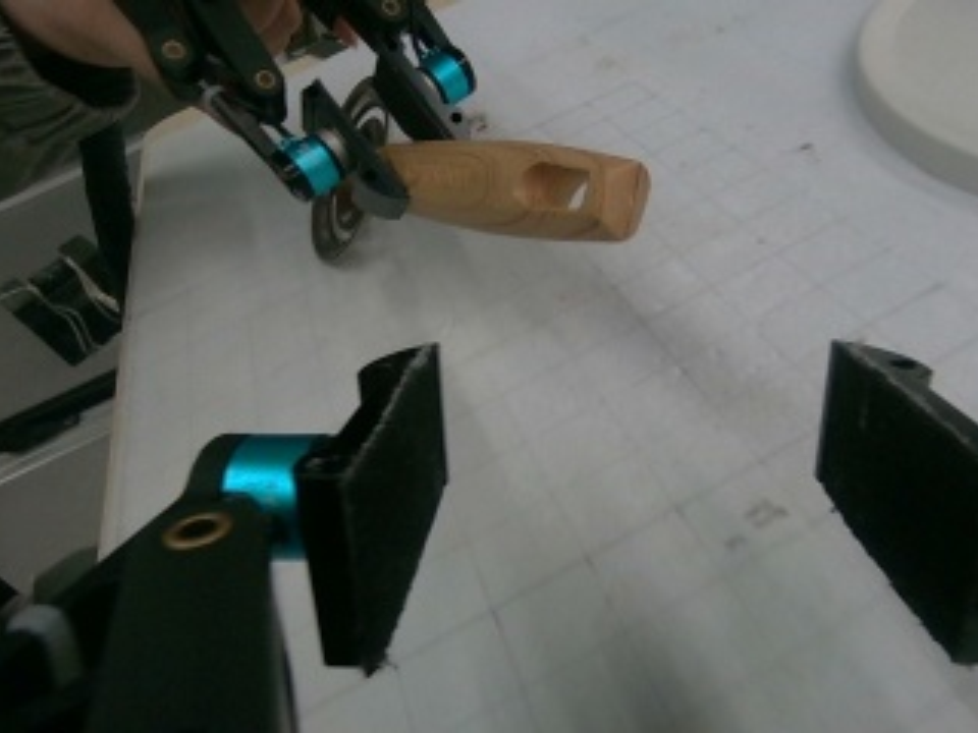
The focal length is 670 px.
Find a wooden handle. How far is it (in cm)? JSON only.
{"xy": [518, 190], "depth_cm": 15.8}
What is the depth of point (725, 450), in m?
0.161
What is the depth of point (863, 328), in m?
0.175
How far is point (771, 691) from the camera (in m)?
0.123
